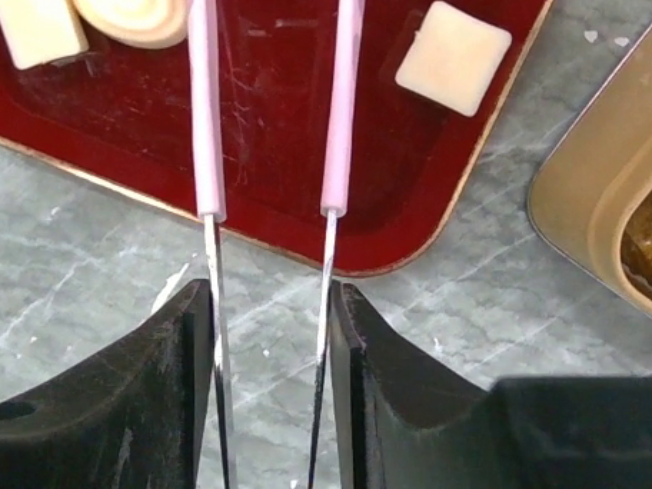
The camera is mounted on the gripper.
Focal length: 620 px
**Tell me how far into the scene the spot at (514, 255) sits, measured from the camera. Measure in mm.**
around 228 mm

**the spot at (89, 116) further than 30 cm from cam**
no

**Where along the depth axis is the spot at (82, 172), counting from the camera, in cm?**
around 19.0 cm

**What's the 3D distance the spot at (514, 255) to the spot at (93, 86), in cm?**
around 15.8 cm

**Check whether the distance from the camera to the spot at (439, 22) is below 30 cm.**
yes

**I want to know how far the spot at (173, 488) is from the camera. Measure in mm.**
around 96 mm

